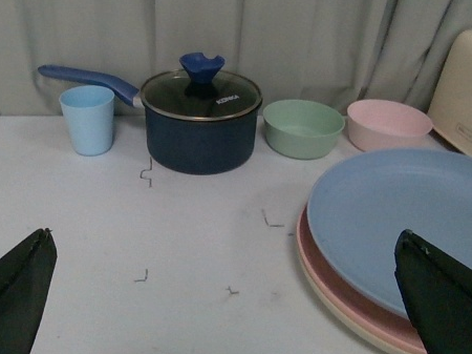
The sideways correction needed to align the end effector with the pink plate at [389, 332] is 6.3 inches to the right.
In the wrist camera image, the vertical offset of the pink plate at [389, 332] from the gripper's pointing line is 8.8 inches down.
The axial distance from the jaws to the pink plate at [389, 332] is 5.2 inches.
